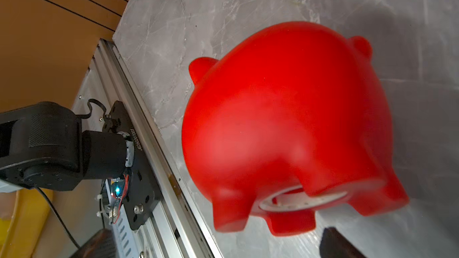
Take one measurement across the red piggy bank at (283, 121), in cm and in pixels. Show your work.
Actual size ≈ 11.1 cm
Edges: (261, 31), (310, 229)
Size in the image = √((310 - 261)² + (229 - 31)²) = 204 px
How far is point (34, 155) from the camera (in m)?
0.23
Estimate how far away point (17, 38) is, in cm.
45.1
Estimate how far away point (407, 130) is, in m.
0.14
